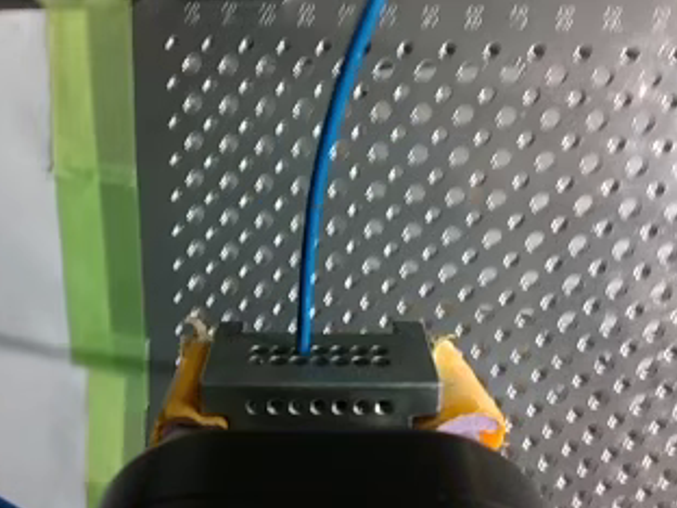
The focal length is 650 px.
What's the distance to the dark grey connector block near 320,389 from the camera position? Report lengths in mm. Around 116 mm.
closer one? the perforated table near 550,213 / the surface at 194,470 The surface at 194,470.
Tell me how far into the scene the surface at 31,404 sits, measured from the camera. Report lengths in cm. Around 41.4 cm.
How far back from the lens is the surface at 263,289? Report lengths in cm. Around 36.2 cm.
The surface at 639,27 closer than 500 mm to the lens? Yes.
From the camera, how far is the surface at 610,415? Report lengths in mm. Around 342 mm.
